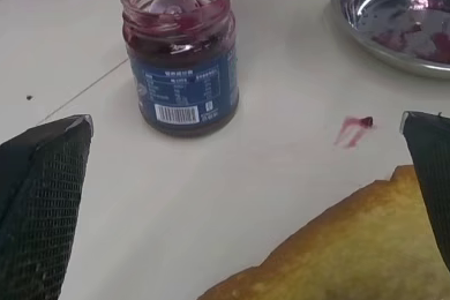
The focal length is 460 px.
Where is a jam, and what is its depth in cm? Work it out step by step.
Position in the image: (181, 52)
Endpoints: (128, 53), (234, 48)
Size in pixels = sqrt((234 - 128)^2 + (53 - 48)^2) = 106 px
Real size: about 5.2 cm
Depth = focal length * real size / size in pixels = 460 * 5.2 / 106 = 22.6 cm
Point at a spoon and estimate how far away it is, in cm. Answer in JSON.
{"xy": [177, 0], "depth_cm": 21.8}
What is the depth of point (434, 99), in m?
0.262
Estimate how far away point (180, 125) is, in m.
0.243
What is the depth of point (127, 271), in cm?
19.8
